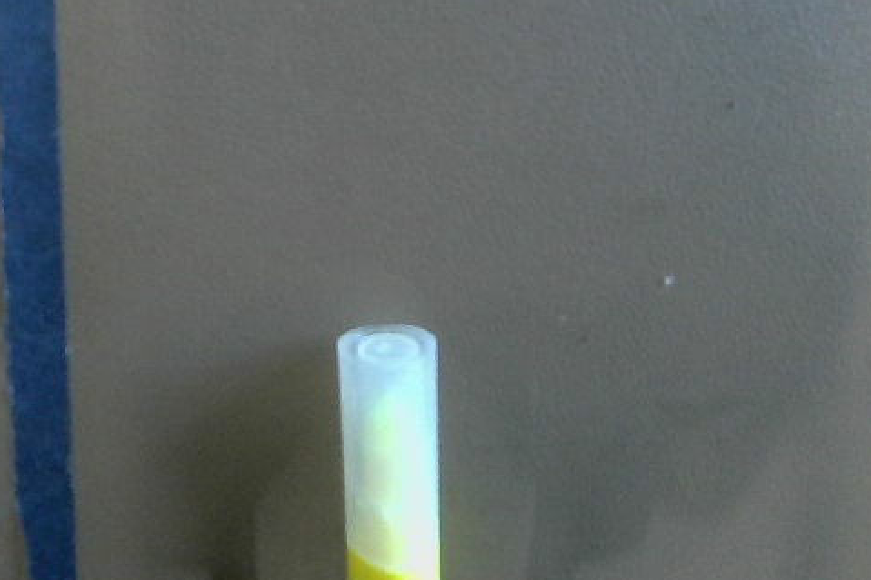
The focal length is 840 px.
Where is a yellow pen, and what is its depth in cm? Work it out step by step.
Position in the image: (388, 477)
Edges: (344, 474), (439, 473)
Span in the image = √((439 - 344)² + (474 - 473)²) = 95 px
Real span ≈ 1.6 cm
Distance from the camera = focal length · real span / span in the image = 840 · 1.6 / 95 = 14.1 cm
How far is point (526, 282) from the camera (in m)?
0.14
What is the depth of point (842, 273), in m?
0.14
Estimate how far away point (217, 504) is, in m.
0.15
